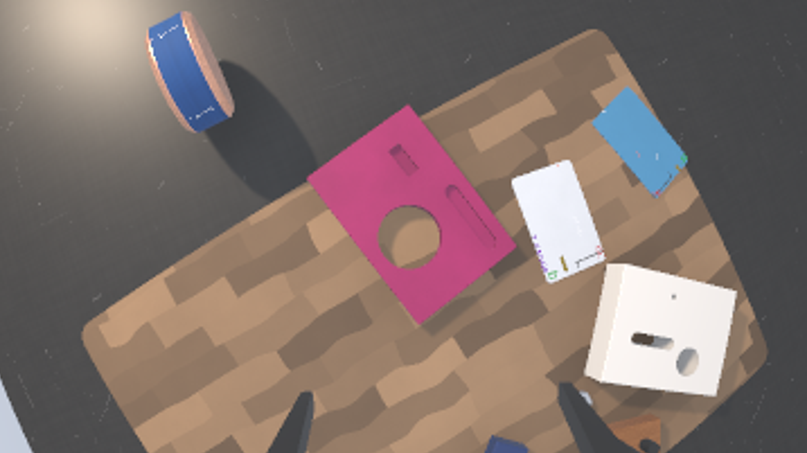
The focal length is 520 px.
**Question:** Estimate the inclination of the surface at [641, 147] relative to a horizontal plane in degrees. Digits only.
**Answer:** 0

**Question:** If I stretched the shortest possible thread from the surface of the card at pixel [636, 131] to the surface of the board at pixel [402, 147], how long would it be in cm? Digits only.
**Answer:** 11.9

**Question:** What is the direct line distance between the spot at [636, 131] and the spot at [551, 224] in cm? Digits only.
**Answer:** 11.5

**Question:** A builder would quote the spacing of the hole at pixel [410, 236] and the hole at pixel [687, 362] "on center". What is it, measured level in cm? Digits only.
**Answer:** 24.3

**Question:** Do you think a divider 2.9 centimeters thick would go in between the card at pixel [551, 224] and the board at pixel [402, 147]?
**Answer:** No.

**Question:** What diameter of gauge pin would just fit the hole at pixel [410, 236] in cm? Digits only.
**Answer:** 4.6

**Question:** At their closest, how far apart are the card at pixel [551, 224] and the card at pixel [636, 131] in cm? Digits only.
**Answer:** 3.8

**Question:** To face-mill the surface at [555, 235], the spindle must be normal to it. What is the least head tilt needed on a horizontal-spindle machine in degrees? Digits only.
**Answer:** 90

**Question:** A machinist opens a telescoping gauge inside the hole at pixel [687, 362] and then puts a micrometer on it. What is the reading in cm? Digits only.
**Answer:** 2.4

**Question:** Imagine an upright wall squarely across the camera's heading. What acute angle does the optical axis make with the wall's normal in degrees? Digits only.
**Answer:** 83

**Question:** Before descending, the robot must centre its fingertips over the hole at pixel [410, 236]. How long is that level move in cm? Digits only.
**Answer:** 6.4

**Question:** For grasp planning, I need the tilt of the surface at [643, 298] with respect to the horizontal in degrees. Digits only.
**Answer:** 0

